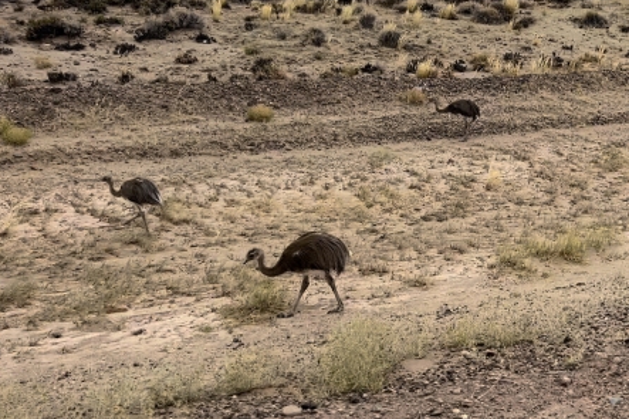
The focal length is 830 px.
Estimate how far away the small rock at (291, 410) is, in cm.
581.2
